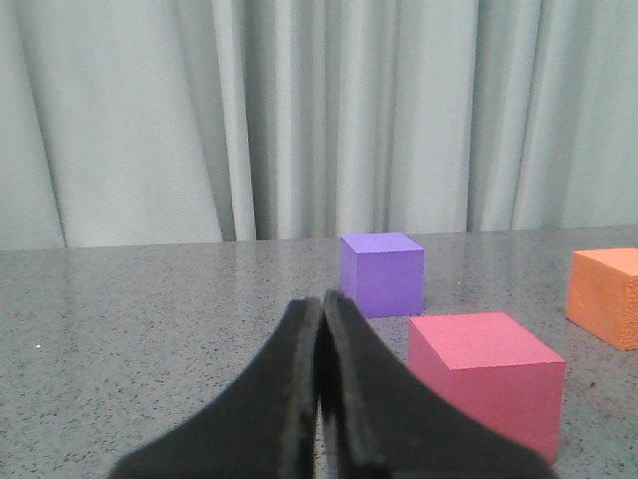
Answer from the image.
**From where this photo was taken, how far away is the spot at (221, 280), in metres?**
0.518 metres.

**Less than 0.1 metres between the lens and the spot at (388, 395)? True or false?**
True.

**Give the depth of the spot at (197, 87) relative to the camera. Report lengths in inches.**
25.0 inches.

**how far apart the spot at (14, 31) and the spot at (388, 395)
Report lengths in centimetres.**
66.6 centimetres.

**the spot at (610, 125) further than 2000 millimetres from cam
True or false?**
False.

